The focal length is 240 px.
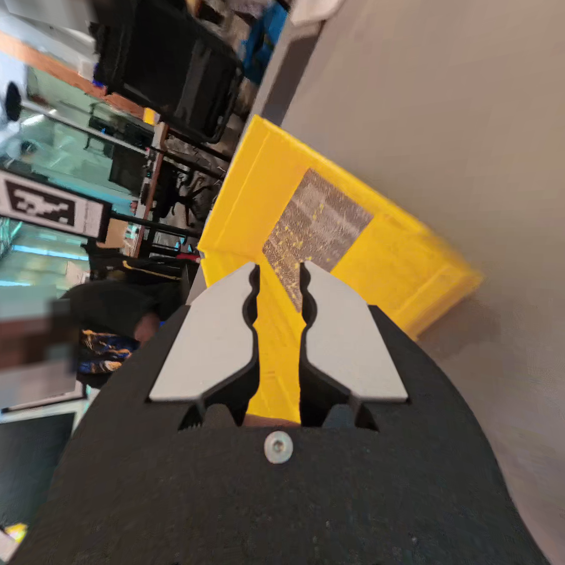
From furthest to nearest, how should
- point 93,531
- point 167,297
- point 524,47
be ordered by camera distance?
point 167,297 > point 524,47 > point 93,531

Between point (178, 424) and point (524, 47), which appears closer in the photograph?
point (178, 424)

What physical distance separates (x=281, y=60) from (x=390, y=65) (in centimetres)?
32.1

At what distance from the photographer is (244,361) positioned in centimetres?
7.1

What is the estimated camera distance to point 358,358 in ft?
0.24

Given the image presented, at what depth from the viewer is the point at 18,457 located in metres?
2.03

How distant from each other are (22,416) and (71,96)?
4.73 meters

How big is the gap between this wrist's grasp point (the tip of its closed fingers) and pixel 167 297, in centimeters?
105.0

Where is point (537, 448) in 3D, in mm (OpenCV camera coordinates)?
(156, 102, 145)

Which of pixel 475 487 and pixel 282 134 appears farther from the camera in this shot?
pixel 282 134

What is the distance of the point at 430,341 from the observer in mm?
199

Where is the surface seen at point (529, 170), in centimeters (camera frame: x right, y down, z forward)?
(17.4, -7.9, 16.7)

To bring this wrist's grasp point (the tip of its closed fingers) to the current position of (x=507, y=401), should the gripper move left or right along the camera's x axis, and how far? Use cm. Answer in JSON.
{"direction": "right", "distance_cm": 15.2}

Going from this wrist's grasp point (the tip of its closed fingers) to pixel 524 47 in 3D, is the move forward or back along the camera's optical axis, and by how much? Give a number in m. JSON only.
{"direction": "forward", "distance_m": 0.036}

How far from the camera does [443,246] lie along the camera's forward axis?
13.9cm

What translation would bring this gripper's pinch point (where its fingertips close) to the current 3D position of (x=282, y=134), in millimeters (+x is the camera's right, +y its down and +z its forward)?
(2, -137, 91)

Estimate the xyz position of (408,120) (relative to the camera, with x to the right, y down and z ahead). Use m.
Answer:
(0.130, -0.167, 0.244)

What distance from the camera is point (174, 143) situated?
3.81m

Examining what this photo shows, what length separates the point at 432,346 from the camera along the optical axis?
19.7 cm

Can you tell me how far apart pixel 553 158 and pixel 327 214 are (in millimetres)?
192

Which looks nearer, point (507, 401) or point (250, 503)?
point (250, 503)

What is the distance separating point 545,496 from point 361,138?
34.3 cm

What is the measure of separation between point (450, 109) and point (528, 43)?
55 mm

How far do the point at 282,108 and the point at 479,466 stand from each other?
0.54m

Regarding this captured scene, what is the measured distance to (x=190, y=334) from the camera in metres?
0.08

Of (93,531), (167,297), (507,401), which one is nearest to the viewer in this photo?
(93,531)

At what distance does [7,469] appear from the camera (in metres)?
1.99
